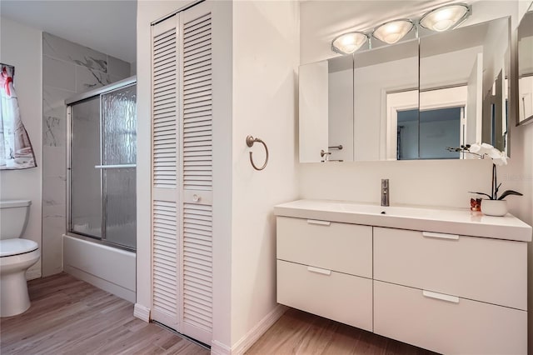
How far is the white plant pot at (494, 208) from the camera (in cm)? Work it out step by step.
Endpoints: (480, 207), (507, 208)
Physical span ≈ 13.8 cm
Span in the image = sqrt((507 - 480)^2 + (208 - 207)^2) = 27 px
Focal length ≈ 260 px
Distance = focal length * physical span / span in the image = 260 * 13.8 / 27 = 132.9 cm
